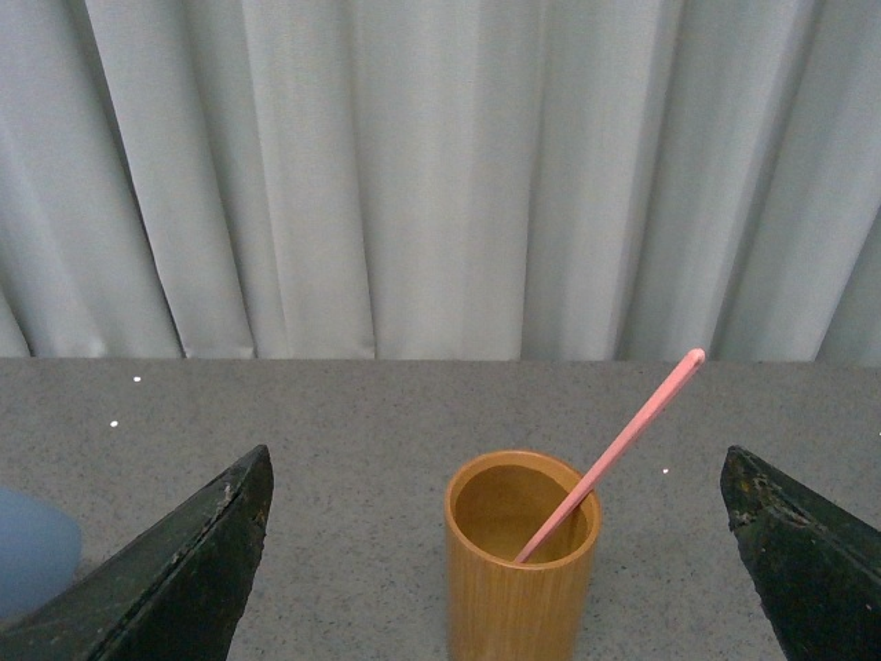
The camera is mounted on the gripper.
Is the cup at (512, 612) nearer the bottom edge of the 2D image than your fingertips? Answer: yes
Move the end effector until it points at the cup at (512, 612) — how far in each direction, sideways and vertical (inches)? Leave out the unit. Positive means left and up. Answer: (-1.1, -7.1)
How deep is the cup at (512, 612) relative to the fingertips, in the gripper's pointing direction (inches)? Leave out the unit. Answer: 3.4
